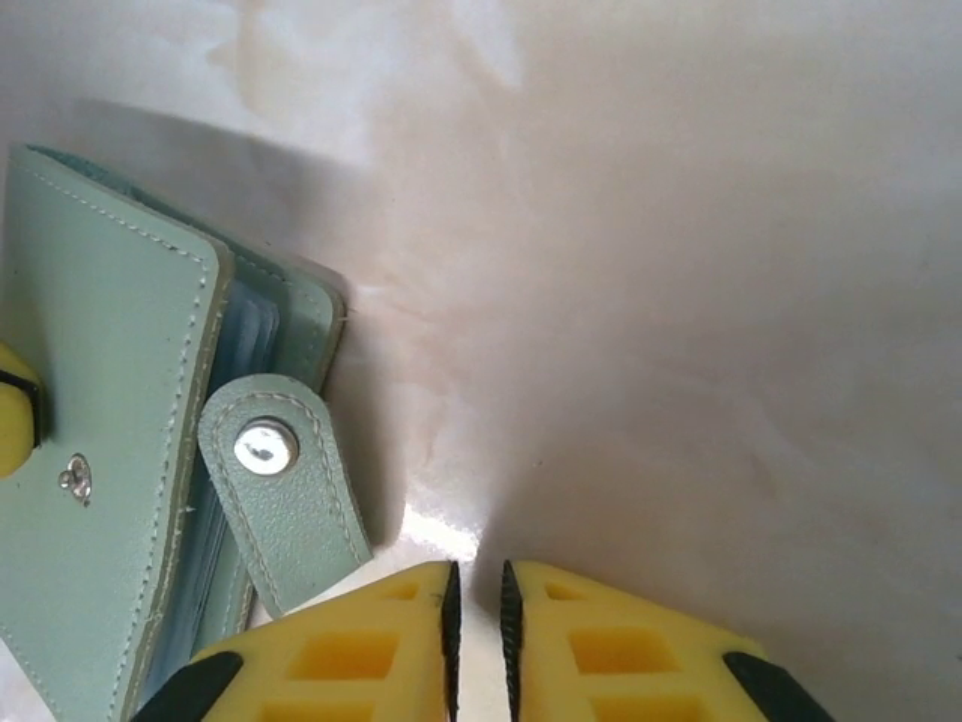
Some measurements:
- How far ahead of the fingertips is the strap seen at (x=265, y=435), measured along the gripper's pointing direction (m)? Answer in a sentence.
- Projected onto the approach axis, the distance from the fingertips to the strap seen at (x=265, y=435) comes to 0.008 m.
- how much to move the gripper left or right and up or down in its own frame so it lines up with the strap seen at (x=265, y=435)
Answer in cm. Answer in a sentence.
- The alignment correction needed for the strap seen at (x=265, y=435) in the end effector's frame is 3.4 cm left and 2.4 cm up.
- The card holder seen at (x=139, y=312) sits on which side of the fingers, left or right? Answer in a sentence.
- To bring the tool in line with the card holder seen at (x=139, y=312), nudge it left.
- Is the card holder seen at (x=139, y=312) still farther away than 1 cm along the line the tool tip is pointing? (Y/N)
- Y
